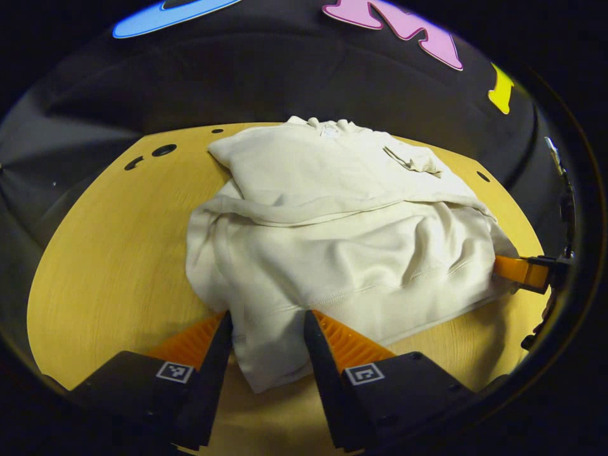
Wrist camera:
> Find which of point (x=123, y=160) and point (x=149, y=296) lies farther from the camera.
A. point (x=123, y=160)
B. point (x=149, y=296)
A. point (x=123, y=160)
> Give me the range from the camera to the cream sweatshirt at (x=337, y=240).
A. 17.8 cm
B. 9.9 cm
C. 5.5 cm
D. 32.2 cm
A. 17.8 cm
> How much distance separates the camera from point (x=226, y=94)?
A. 32.9 cm
B. 16.1 cm
A. 32.9 cm
> Estimate the camera's range to the wooden table at (x=110, y=253).
A. 25.7 cm
B. 15.0 cm
B. 15.0 cm
